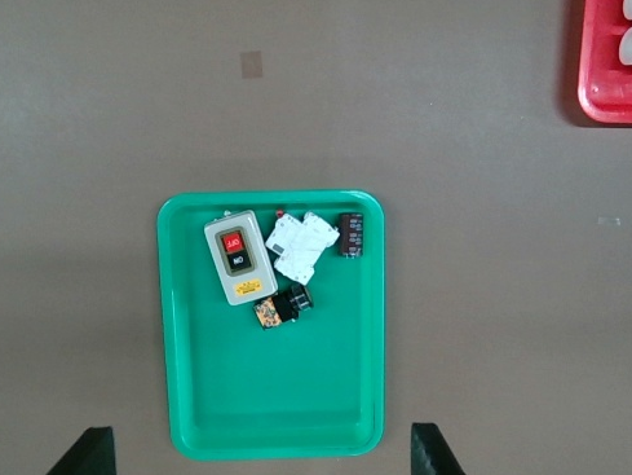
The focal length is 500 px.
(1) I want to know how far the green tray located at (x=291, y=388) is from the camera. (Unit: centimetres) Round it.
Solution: Estimated at 64 cm.
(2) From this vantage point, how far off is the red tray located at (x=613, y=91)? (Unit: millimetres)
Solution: Estimated at 587 mm.
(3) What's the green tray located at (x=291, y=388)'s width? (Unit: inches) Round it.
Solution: 10 in or so.
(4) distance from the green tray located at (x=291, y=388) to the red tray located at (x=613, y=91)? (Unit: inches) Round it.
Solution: About 21 in.
